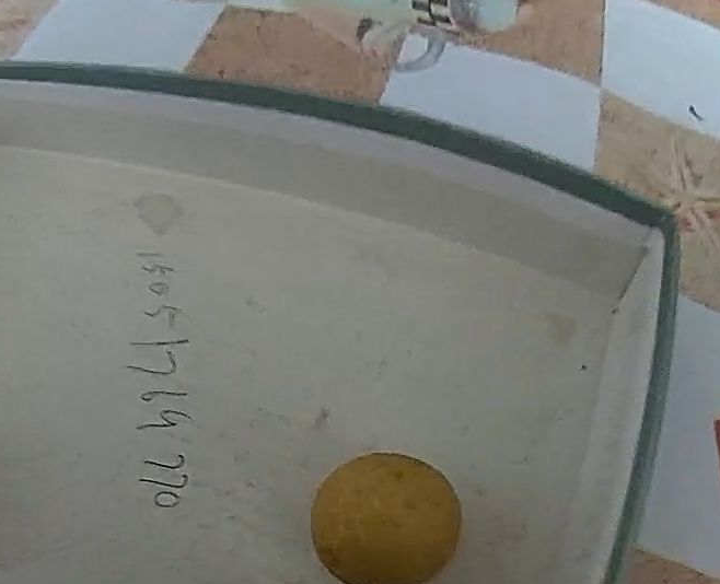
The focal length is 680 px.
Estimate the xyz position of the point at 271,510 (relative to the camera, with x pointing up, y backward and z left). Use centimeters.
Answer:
(-4.4, -13.0, 1.7)

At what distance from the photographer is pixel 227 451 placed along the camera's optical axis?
0.14 metres

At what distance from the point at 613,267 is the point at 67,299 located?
13.0cm

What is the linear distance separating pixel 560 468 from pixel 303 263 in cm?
7.4

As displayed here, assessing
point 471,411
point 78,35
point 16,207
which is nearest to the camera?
point 471,411

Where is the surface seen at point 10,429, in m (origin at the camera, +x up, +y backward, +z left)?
(-0.030, -0.137, 0.080)

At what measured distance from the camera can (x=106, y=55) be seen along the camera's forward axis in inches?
8.11

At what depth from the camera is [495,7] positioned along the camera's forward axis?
0.22 metres

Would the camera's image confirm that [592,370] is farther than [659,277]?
Yes

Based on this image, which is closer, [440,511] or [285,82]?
[440,511]

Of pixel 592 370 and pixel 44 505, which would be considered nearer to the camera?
pixel 44 505

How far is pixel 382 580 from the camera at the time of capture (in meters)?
0.11

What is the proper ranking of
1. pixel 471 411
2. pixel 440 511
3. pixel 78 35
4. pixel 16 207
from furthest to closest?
pixel 78 35 → pixel 16 207 → pixel 471 411 → pixel 440 511

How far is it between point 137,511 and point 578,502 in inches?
3.66

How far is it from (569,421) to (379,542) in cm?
5.7

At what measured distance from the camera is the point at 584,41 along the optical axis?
8.33 inches

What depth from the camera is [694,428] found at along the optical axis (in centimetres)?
14.7

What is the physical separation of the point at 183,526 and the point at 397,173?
0.09 meters

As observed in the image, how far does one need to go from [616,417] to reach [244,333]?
0.08 m

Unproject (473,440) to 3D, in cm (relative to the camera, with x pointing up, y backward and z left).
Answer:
(-3.0, -13.9, -2.5)

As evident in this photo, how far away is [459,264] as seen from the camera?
0.527ft

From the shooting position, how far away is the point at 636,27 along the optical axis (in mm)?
218

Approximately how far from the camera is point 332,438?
139mm
